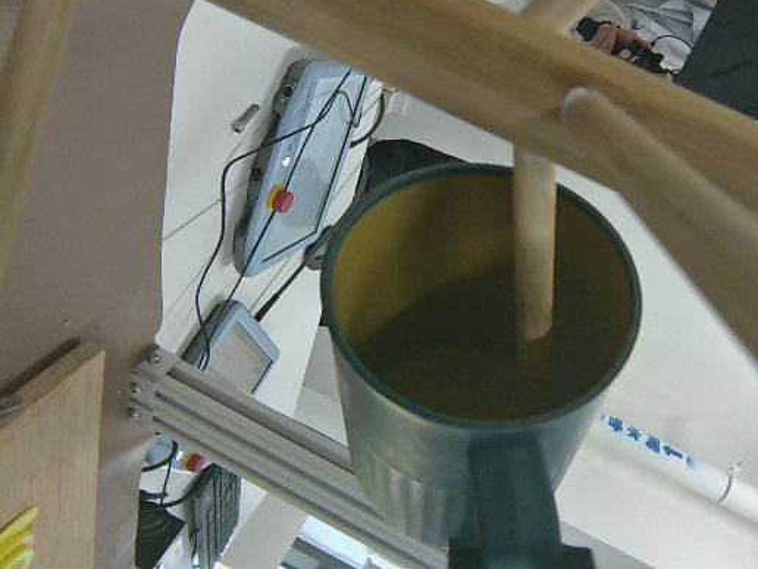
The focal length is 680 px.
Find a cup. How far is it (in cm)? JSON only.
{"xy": [464, 443], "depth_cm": 14.1}
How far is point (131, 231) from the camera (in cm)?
45.5
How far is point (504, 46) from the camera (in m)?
0.130
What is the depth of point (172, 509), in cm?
108.2
